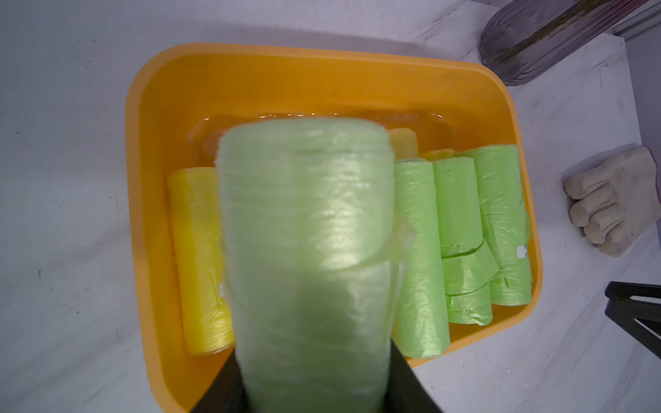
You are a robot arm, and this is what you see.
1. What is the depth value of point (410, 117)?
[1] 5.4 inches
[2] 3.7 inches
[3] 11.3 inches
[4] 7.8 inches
3
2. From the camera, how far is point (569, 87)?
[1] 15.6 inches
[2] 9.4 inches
1
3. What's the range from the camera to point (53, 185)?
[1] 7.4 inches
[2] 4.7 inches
1
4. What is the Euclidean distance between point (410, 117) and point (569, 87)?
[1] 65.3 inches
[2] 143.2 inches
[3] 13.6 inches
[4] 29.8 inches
3
